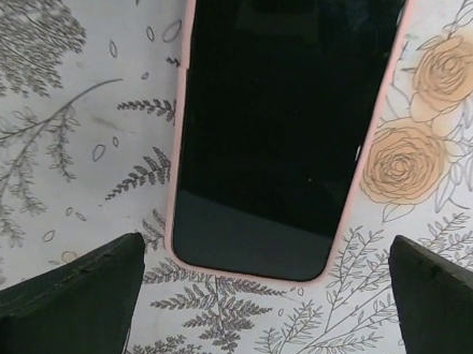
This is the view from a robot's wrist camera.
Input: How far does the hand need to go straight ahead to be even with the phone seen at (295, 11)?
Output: 0.058 m.
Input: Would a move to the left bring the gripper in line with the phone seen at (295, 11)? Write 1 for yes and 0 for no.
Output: 0
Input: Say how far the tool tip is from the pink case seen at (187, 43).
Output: 0.077 m.
